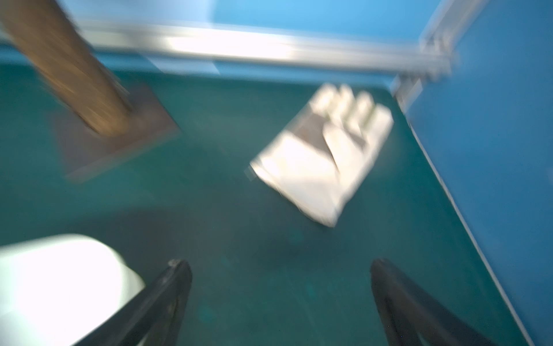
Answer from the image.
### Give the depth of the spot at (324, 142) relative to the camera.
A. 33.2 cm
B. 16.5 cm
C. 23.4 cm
A

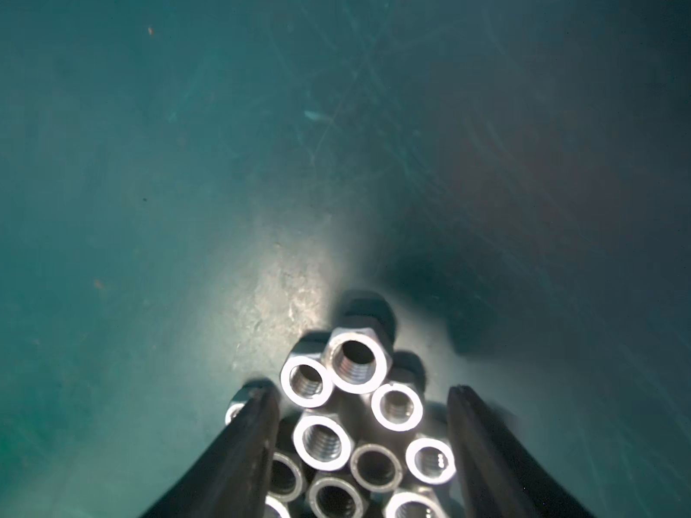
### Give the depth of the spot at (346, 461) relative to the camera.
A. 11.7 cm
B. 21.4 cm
A

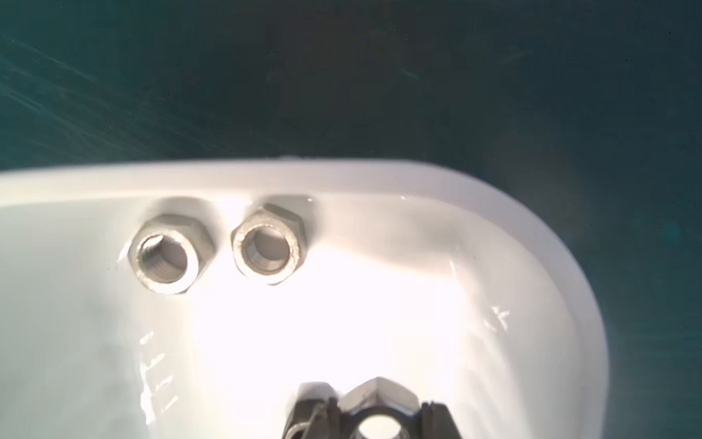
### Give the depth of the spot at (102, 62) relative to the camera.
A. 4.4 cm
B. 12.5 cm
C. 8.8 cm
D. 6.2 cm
B

